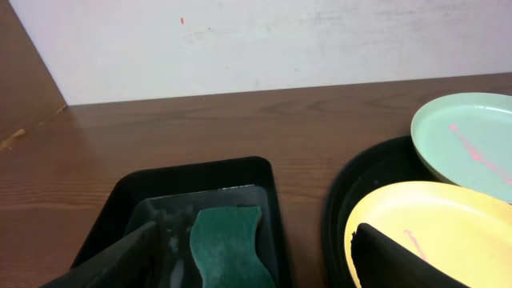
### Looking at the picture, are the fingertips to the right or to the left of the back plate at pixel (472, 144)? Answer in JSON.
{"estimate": "left"}

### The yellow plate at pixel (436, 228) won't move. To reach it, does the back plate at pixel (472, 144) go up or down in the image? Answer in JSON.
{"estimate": "down"}

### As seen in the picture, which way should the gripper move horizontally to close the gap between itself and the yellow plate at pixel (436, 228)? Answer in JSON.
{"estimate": "right"}

